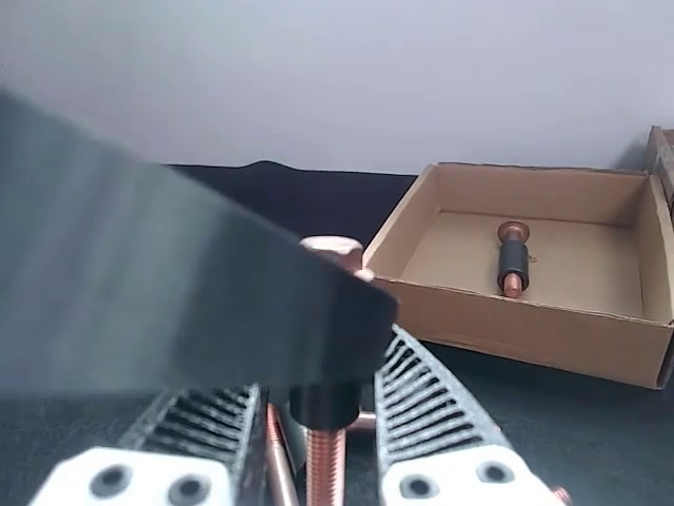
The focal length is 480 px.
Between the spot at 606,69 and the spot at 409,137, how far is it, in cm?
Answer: Roughly 17.1 centimetres
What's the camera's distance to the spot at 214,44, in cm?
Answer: Roughly 49.8 centimetres
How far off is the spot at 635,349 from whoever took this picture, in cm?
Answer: Roughly 21.7 centimetres
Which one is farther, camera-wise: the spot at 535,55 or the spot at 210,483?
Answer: The spot at 535,55
